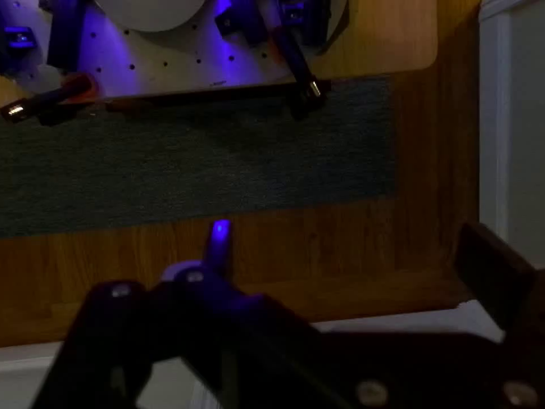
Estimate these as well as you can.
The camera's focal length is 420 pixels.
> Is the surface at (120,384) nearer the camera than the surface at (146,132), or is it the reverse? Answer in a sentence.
Looking at the surface at (120,384) and the surface at (146,132), the camera sits closer to the surface at (120,384).
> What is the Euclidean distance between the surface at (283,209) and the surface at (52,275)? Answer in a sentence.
The Euclidean distance from the surface at (283,209) to the surface at (52,275) measures 0.80 m.
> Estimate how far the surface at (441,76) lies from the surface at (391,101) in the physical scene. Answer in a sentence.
From the surface at (391,101) to the surface at (441,76) it is 0.18 m.
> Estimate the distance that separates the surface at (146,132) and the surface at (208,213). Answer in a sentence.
The surface at (146,132) and the surface at (208,213) are 0.33 m apart.
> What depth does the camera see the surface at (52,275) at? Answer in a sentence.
The camera sees the surface at (52,275) at a depth of 1.39 m.
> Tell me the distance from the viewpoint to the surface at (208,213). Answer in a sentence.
The surface at (208,213) appears at a camera distance of 1.38 m.
